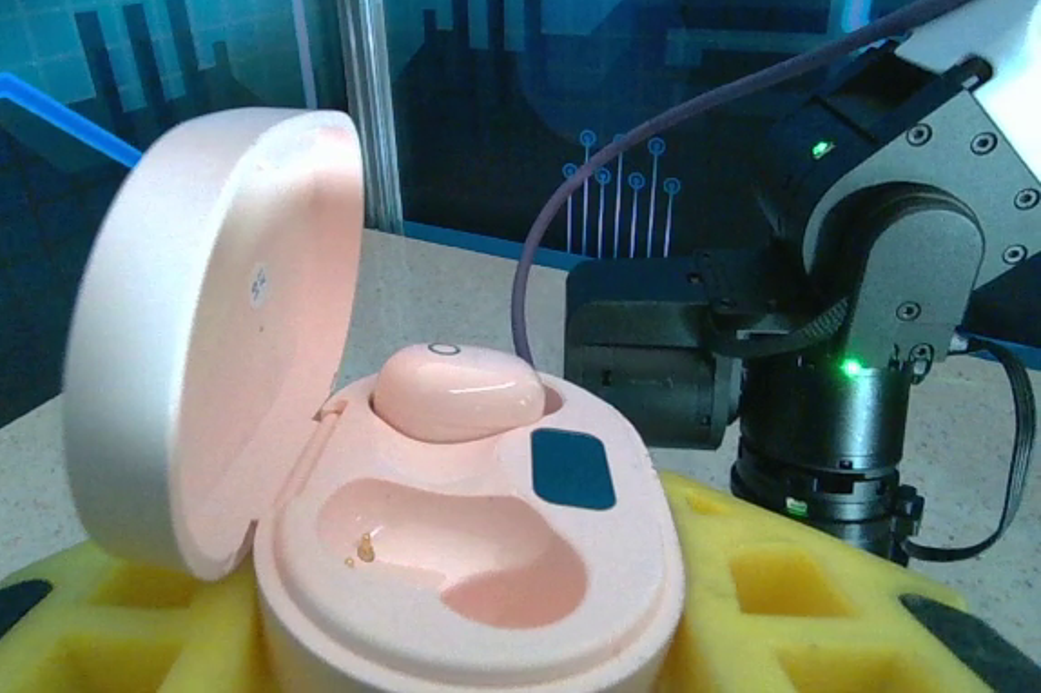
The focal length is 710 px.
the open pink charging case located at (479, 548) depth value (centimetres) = 7.1
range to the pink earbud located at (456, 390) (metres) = 0.087
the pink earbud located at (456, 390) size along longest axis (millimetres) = 22
